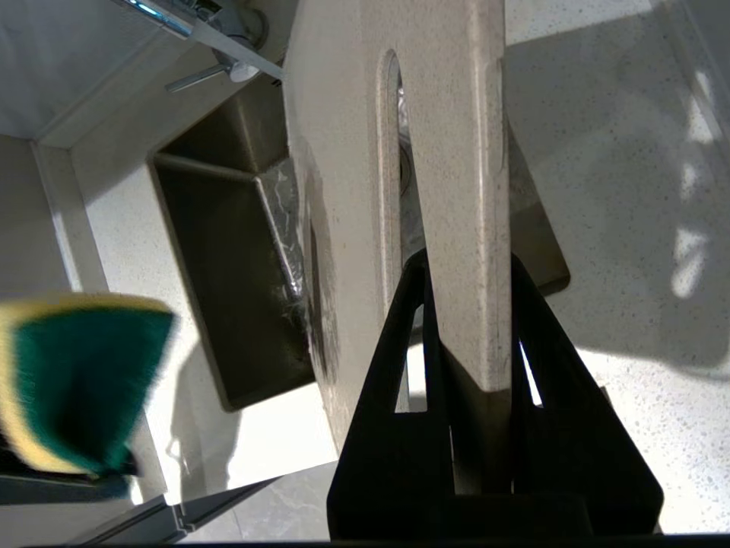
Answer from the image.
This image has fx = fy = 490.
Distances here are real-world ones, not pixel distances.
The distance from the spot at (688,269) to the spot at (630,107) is 16 cm.
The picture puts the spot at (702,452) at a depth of 41 cm.
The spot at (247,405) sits 69 cm from the camera.
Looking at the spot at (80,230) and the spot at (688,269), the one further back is the spot at (80,230).
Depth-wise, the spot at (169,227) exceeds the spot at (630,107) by 35 cm.
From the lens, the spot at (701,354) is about 41 cm away.
